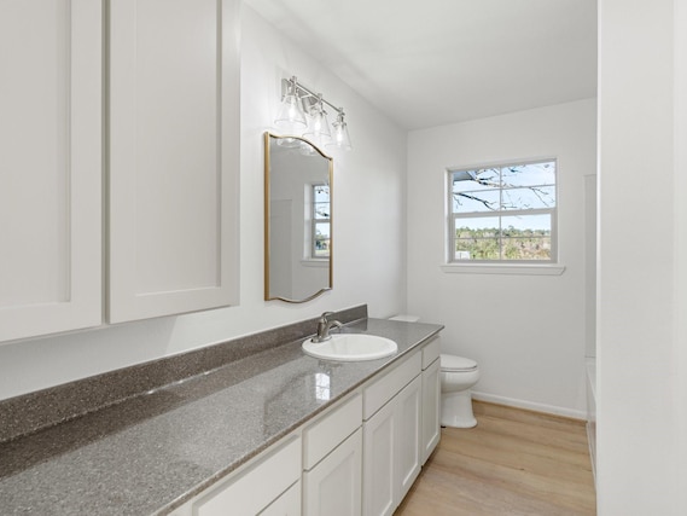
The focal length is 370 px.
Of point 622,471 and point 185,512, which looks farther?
point 622,471

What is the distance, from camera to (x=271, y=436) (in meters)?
0.98

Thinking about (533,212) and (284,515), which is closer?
(284,515)

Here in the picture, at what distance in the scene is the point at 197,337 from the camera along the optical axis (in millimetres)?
1514

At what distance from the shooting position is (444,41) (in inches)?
81.8

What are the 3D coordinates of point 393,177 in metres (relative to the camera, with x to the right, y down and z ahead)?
(0.44, -0.72, 3.30)

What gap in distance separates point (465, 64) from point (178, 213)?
2.08 metres

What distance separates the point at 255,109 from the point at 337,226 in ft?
3.07

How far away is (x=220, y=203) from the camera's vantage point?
1.20m

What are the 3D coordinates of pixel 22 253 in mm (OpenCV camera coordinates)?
(-648, -10, 745)

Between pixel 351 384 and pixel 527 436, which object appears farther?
pixel 527 436

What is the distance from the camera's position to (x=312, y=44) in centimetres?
208

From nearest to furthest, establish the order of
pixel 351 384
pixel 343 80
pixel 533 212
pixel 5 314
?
pixel 5 314
pixel 351 384
pixel 343 80
pixel 533 212

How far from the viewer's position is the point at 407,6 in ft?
5.79

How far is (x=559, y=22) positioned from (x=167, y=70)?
1934mm

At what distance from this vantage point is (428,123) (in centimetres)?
340

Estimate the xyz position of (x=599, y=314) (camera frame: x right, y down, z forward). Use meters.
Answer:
(0.85, 0.19, 1.23)

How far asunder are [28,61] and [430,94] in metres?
2.53

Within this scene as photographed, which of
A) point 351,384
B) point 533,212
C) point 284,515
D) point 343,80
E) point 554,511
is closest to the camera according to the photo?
point 284,515

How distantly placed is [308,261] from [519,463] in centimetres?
183

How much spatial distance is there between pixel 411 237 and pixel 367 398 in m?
2.26

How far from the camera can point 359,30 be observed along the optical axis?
196 centimetres

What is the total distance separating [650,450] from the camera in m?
1.15
